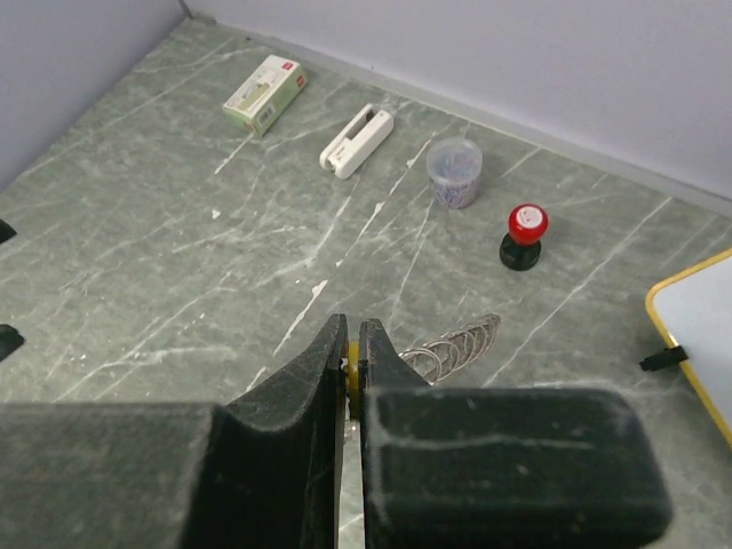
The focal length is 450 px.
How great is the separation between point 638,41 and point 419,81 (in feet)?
0.906

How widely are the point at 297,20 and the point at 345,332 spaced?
654 millimetres

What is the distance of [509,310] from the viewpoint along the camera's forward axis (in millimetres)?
455

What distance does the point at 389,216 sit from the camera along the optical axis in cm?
52.5

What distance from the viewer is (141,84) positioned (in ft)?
2.288

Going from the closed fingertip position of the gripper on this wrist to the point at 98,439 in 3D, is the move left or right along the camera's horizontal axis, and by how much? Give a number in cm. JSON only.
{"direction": "left", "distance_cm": 1.7}

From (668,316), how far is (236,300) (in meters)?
0.433

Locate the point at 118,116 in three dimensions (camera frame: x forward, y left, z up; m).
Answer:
(0.673, 0.387, 0.235)

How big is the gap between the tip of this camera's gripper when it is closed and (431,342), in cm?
31.1

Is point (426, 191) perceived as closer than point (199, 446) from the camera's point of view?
No

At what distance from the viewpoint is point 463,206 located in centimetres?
51.2

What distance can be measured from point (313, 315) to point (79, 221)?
0.365 m

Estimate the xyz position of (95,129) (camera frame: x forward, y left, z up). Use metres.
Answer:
(0.668, 0.419, 0.212)

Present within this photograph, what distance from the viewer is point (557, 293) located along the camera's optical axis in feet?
1.494

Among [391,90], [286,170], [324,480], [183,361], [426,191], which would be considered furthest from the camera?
[391,90]

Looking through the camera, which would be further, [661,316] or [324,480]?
[661,316]

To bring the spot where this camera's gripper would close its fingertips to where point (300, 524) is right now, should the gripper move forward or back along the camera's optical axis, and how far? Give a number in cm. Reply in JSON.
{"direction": "back", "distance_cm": 9.1}

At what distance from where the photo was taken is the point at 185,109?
25.84 inches

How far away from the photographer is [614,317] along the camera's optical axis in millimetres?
436

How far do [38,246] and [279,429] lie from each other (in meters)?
0.699

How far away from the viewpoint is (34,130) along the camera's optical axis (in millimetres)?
662

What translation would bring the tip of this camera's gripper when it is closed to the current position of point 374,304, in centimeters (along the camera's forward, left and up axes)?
(33.1, -0.3, -1.9)

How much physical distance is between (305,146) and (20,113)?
0.426 m

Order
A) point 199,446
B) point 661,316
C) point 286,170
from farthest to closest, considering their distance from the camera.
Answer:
1. point 286,170
2. point 661,316
3. point 199,446

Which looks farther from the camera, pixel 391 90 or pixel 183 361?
pixel 391 90

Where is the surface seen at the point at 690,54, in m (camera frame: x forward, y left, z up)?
(0.390, -0.277, 0.190)

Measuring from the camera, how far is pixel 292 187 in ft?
1.852
